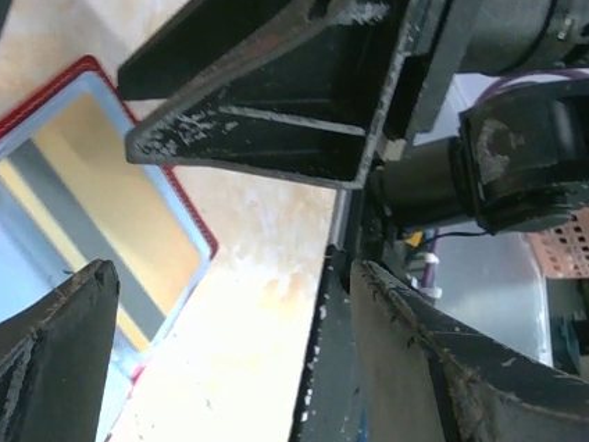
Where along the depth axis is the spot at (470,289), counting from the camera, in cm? About 63 centimetres.
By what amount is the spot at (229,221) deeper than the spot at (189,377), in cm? About 5 centimetres.
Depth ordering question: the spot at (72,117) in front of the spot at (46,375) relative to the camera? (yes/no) No.
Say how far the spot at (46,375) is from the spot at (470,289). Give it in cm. About 58 centimetres.
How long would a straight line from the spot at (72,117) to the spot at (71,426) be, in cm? About 14 centimetres.
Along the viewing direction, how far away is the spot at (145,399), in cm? About 23 centimetres.
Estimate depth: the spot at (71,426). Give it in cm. About 11 centimetres.
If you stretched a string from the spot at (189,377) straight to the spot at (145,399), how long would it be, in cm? About 3 centimetres.
